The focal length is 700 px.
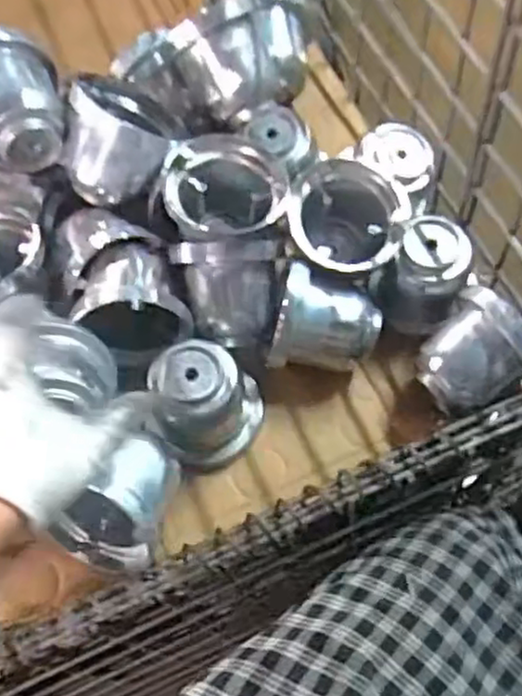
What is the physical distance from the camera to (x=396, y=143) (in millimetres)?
586

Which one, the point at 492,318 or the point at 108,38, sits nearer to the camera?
the point at 492,318

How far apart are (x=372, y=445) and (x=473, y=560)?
4.78 inches

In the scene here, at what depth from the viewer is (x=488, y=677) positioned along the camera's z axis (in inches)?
17.60

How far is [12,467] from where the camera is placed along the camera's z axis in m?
0.370

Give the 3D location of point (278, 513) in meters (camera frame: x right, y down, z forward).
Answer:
(0.013, 0.121, 0.504)

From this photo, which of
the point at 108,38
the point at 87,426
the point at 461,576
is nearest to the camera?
the point at 87,426

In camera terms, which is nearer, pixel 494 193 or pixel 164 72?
pixel 494 193

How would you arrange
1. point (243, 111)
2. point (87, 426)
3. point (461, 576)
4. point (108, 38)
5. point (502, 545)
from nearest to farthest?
point (87, 426)
point (461, 576)
point (502, 545)
point (243, 111)
point (108, 38)

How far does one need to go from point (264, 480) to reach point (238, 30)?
36.3 centimetres

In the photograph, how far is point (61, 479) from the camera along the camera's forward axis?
1.269ft

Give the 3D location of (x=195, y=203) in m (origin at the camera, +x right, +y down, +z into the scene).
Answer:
(-0.051, -0.114, 0.580)

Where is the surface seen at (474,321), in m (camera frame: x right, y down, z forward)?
(0.164, -0.020, 0.530)

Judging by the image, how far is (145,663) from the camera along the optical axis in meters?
0.627

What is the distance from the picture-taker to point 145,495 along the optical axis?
48.4 centimetres

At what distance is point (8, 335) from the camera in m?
0.408

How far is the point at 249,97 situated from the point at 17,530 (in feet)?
1.323

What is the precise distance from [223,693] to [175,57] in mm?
500

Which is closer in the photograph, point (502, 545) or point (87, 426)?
point (87, 426)

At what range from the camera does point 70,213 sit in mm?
618

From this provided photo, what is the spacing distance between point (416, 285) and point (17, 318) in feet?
0.990

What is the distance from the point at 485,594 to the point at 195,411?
0.806ft

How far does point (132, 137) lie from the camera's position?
1.880 ft
